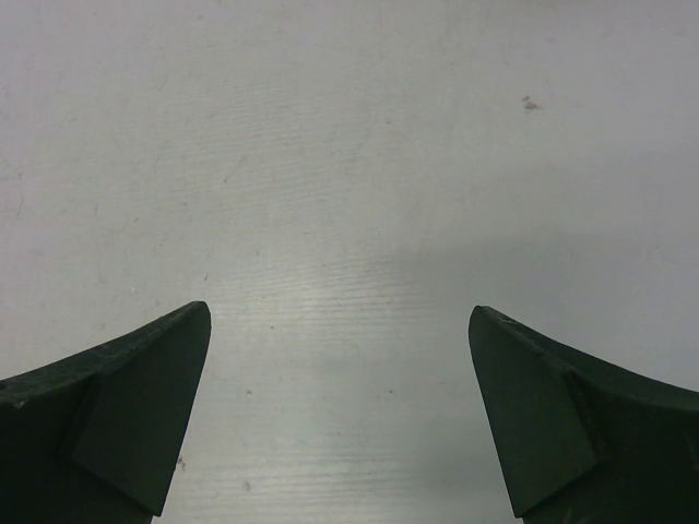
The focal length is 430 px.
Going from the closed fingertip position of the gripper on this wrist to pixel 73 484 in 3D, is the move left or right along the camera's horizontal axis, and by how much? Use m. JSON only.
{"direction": "left", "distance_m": 0.045}

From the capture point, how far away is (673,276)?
232 mm

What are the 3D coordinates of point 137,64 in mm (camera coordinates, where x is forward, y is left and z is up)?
(330, 163, 152)

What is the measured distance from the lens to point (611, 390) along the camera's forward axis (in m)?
0.074

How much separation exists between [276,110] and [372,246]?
12.0 centimetres

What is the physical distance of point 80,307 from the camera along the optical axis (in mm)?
294

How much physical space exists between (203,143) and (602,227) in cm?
26.3

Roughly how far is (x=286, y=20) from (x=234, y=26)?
1.62 inches

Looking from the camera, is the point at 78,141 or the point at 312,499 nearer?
the point at 312,499

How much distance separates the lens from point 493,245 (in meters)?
0.253

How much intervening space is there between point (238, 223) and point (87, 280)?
0.116 metres

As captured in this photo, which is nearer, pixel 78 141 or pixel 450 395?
pixel 450 395

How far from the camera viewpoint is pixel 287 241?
0.907ft

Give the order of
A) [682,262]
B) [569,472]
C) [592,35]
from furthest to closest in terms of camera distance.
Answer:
[592,35]
[682,262]
[569,472]

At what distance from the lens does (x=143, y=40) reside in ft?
1.097

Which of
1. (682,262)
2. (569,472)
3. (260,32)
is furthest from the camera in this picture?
(260,32)

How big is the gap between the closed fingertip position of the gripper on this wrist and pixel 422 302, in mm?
114

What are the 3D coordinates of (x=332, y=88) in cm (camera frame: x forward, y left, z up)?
(29.4, 1.0, 11.8)

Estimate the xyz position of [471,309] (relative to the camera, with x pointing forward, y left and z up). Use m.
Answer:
(0.247, -0.071, -0.028)

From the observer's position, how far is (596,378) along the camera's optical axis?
3.24 inches

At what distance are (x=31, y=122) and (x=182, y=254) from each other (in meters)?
0.183

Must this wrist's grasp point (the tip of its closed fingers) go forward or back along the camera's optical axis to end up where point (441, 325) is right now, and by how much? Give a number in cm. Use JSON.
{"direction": "forward", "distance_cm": 9.9}

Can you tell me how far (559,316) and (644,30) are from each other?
0.614ft

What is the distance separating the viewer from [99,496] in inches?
3.26

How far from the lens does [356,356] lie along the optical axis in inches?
9.97

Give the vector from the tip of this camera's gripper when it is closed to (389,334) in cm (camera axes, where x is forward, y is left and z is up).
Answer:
(10.3, -2.8, -2.5)

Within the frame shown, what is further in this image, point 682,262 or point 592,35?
point 592,35
